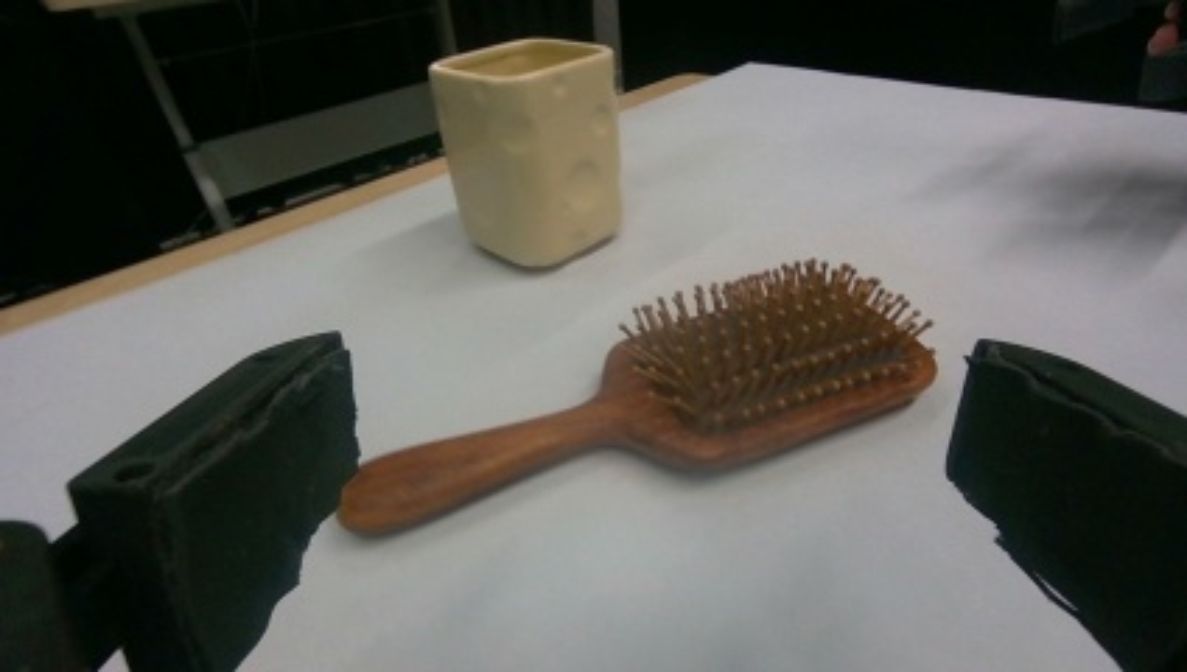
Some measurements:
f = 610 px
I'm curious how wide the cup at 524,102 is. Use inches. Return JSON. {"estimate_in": 3.9}
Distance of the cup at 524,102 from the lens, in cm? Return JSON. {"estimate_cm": 30.1}
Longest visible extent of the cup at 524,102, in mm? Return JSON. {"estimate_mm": 137}
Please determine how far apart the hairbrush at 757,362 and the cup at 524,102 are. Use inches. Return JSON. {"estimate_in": 6.8}
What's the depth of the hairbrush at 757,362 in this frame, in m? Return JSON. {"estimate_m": 0.239}
